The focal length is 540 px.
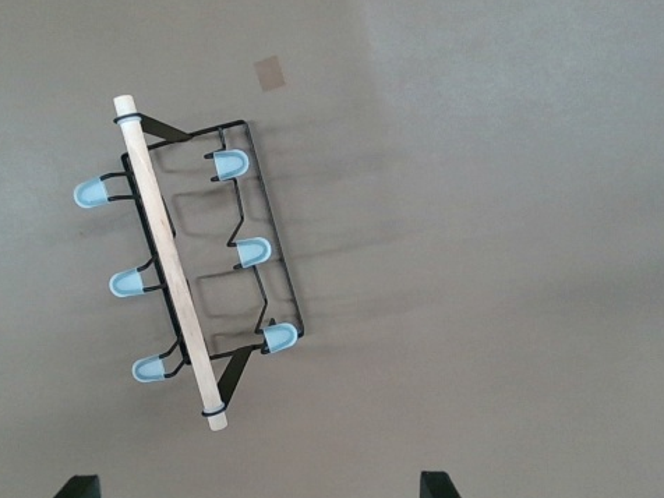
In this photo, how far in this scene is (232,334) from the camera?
0.566 metres

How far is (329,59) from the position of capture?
53.9 centimetres

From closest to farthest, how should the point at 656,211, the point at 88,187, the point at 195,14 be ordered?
the point at 88,187 → the point at 195,14 → the point at 656,211

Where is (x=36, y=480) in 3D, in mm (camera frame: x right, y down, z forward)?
(-336, 263, 577)

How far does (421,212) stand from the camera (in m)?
0.558

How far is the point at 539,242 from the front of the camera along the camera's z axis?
0.565 meters

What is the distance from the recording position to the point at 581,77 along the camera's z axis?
54.8 centimetres

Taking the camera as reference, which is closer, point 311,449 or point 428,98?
point 428,98

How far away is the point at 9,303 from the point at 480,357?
0.507m

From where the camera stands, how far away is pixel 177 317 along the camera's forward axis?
0.386 meters

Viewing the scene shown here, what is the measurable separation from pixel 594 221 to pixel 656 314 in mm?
120

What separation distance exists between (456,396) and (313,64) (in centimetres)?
37.4

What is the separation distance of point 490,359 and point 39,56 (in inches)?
21.83

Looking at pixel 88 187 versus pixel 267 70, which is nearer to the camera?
pixel 88 187

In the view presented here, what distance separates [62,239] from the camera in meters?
0.548

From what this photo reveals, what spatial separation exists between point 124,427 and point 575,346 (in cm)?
49.4

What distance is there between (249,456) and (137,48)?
44.3cm

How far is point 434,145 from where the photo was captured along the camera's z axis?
0.551 m

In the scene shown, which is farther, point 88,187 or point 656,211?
point 656,211

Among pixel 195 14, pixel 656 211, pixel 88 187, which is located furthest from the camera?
pixel 656 211

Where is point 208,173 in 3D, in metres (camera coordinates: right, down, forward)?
(-0.126, -0.076, 0.546)

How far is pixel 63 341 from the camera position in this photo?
1.838 feet

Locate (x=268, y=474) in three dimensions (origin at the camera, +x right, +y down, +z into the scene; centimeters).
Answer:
(-7.1, 25.2, 58.5)
